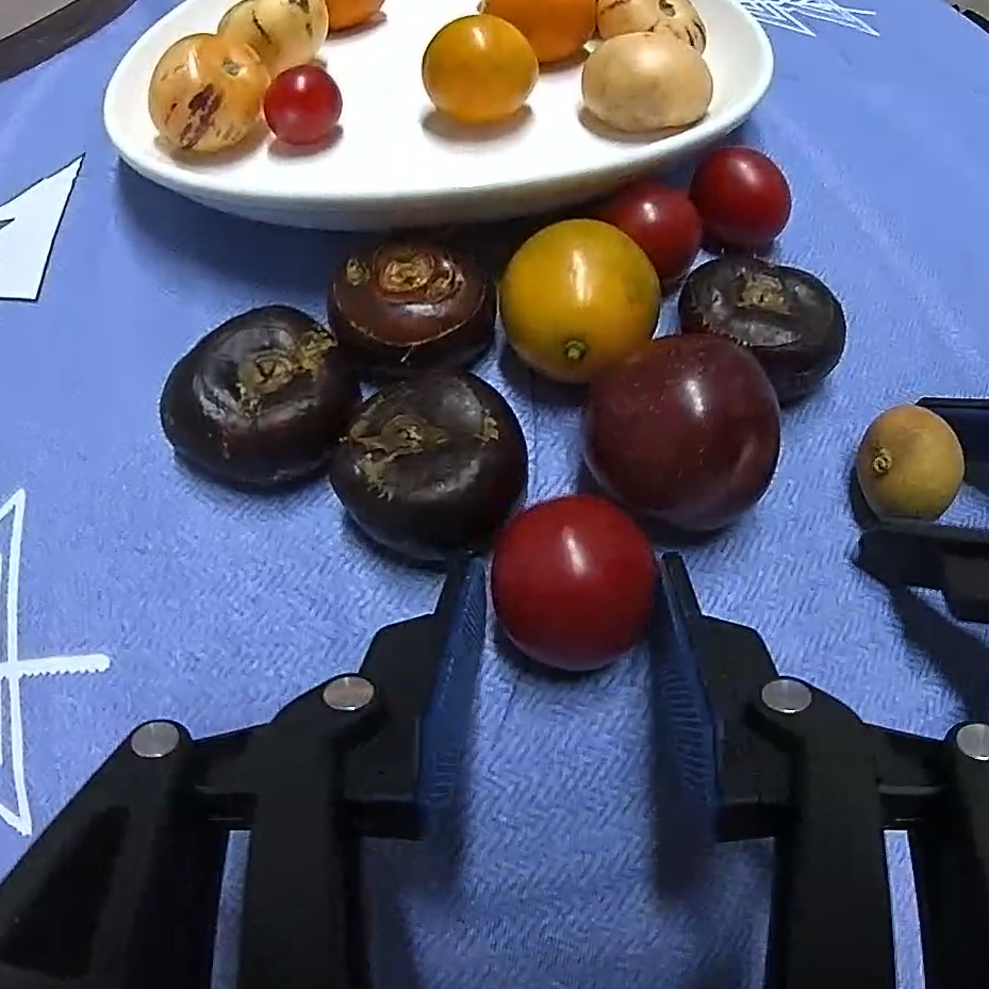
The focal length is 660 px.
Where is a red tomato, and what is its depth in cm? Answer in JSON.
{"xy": [573, 581], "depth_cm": 10.5}
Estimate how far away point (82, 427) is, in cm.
14.2
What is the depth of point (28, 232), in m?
0.183
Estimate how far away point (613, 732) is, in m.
0.116
